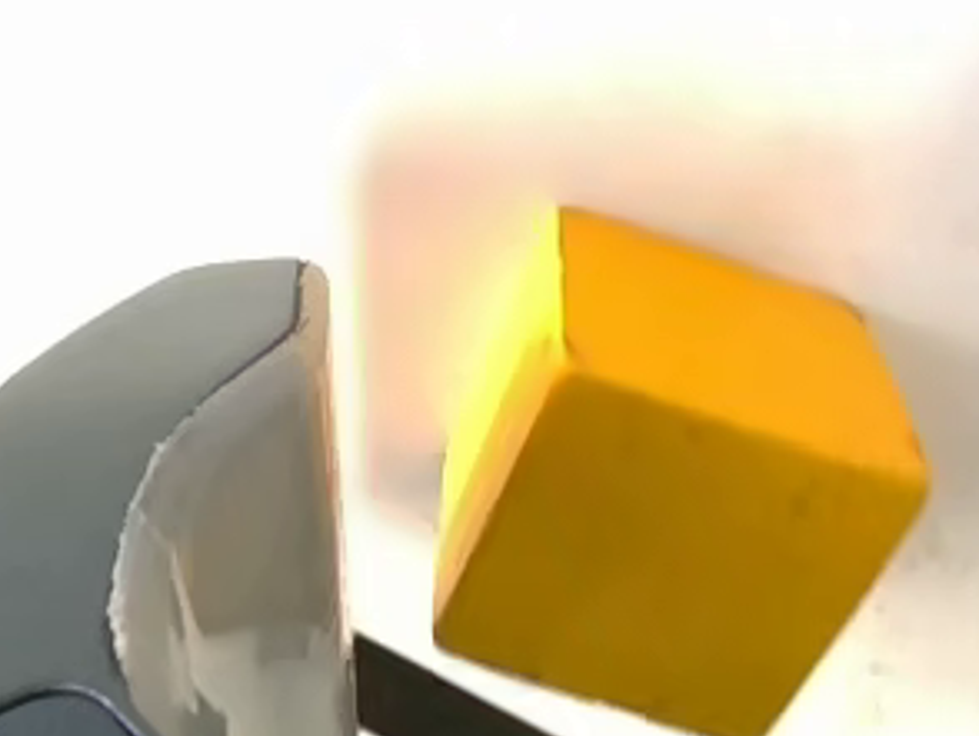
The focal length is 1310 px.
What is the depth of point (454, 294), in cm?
16.8
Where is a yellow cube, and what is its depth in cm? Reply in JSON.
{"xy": [684, 467], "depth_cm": 12.7}
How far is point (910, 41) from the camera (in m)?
0.143
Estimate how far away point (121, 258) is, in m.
0.173
